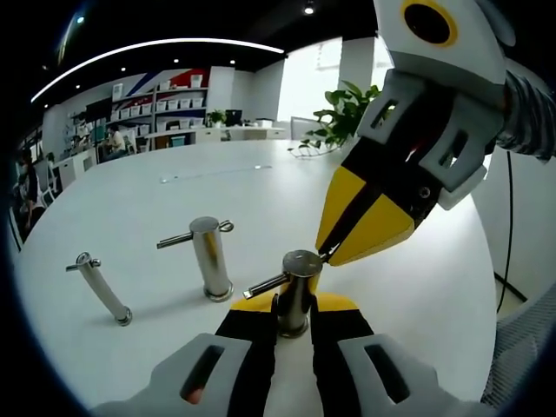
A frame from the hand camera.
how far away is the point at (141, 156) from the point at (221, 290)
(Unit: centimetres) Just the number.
83.3

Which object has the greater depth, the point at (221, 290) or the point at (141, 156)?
point at (141, 156)

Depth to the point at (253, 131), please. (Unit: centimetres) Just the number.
339.8

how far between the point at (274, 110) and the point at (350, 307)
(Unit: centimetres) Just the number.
486.7

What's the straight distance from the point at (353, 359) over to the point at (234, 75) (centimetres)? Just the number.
615.9

